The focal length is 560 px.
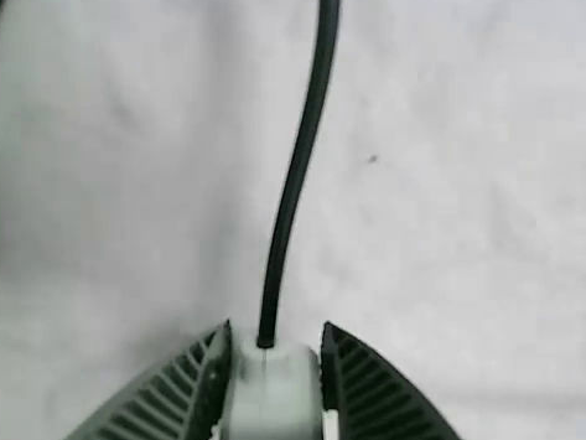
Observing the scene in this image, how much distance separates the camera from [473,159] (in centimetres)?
13.1

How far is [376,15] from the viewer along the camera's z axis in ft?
0.391

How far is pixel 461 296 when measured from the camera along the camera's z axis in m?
0.143

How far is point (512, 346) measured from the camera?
0.486 ft

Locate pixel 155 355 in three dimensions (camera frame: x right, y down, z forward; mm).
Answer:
(-37, 37, 150)

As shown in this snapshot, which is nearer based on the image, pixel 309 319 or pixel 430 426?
pixel 430 426

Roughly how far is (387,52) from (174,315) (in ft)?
0.272

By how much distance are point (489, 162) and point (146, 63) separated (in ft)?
0.264

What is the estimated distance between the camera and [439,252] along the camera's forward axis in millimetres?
139

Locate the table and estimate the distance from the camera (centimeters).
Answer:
(501, 129), 12.8 centimeters

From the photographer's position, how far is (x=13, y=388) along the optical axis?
15.5 cm

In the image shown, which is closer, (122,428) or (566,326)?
(122,428)

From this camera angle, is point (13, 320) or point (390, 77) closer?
point (390, 77)

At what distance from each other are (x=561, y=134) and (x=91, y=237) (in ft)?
0.373

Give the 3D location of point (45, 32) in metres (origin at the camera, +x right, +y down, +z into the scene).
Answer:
(-0.053, -0.040, 0.121)

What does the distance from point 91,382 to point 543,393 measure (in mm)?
125

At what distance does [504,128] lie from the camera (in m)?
0.128

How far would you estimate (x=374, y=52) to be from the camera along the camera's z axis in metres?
0.122
